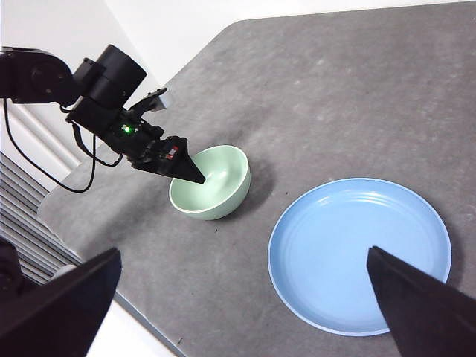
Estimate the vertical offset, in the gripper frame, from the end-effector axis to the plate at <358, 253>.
Down by 15.5 centimetres.
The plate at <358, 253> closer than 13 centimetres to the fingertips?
No.
